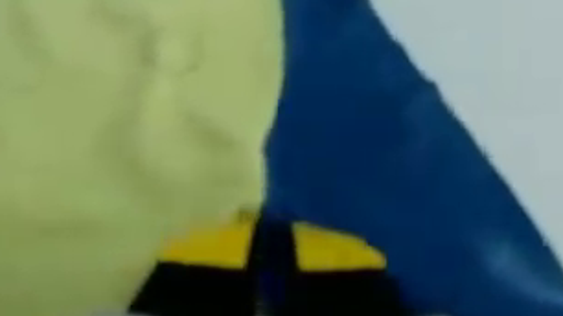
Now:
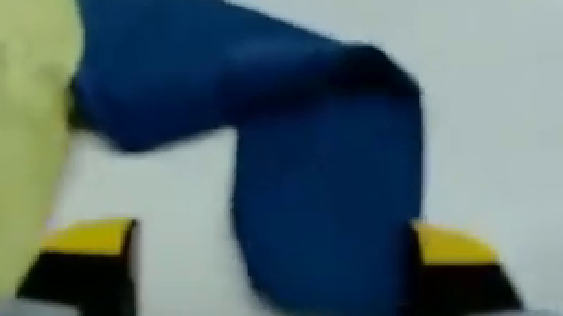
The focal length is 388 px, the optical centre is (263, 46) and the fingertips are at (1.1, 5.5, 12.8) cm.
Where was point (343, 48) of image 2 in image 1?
out of view
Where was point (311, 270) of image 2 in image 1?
out of view
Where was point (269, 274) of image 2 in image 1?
out of view
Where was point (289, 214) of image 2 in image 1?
out of view
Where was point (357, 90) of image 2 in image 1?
out of view
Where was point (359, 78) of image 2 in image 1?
out of view
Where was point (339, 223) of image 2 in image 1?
out of view
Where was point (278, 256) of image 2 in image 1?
out of view
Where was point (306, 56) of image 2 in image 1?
[551, 308]
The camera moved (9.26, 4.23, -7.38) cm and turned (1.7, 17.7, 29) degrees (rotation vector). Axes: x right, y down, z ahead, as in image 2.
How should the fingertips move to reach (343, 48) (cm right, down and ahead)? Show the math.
Same point in image 1: out of view, so can't triangulate
Depth by eye: about 20.8 cm
Right of the camera = (x - centre x) * depth / focal length = (343 - 263) * 20.8 / 388 = 4.3 cm
Down from the camera = (y - centre y) * depth / focal length = (48 - 46) * 20.8 / 388 = 0.1 cm
Offset = (right, down, depth) - fingertips = (4.3, 0.1, 20.8) - (1.1, 5.5, 12.8) = (3.2, -5.4, 8.0) cm
If I closed now, would that point be between the fingertips? no
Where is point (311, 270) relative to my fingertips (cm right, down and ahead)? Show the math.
Same point in image 1: out of view, so can't triangulate
Depth by eye: about 13.8 cm
Right of the camera: about 2.0 cm
Down from the camera: about 9.2 cm
Offset = (right, down, depth) - fingertips = (2.0, 9.2, 13.8) - (1.1, 5.5, 12.8) = (0.9, 3.7, 1.0) cm
If I closed now, would that point be between the fingertips? no
